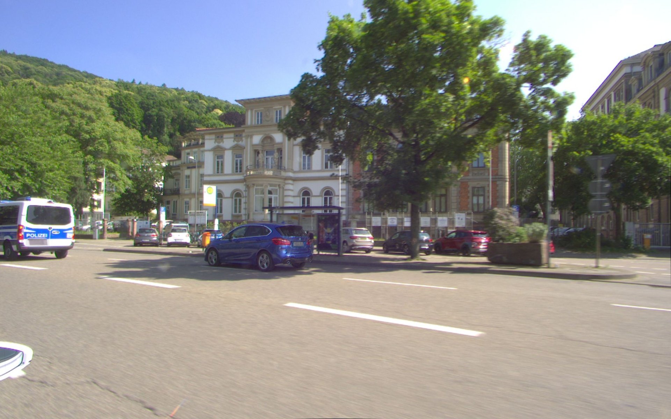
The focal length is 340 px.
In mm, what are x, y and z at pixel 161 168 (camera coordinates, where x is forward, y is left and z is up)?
(57781, 29427, 7605)

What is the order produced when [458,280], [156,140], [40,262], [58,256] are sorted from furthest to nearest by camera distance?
[156,140] → [58,256] → [40,262] → [458,280]

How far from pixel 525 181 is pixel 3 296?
255 ft

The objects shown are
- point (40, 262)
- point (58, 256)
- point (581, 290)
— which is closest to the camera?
point (581, 290)

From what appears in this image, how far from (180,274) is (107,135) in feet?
160

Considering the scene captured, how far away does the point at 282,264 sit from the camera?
10.6 metres

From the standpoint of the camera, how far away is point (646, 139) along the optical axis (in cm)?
2134

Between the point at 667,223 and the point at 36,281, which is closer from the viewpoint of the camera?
the point at 36,281

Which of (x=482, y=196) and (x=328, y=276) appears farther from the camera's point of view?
(x=482, y=196)

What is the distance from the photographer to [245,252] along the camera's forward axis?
1142 centimetres

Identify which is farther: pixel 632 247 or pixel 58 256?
pixel 632 247

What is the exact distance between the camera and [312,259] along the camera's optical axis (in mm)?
11197

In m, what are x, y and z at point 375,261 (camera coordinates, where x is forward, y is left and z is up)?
(13.95, -1.59, -1.77)

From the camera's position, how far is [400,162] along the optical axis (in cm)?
1278

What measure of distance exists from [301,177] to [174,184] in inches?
1485

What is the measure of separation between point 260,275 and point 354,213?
2527cm

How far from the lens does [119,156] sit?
5510 cm

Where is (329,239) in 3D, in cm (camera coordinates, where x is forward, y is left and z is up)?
(1723, 33, -111)

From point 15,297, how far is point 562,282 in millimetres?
12411

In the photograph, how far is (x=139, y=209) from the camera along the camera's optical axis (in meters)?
62.7

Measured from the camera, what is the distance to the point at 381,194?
15048 millimetres

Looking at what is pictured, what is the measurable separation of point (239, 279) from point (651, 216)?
43082mm

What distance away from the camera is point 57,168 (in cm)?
3380
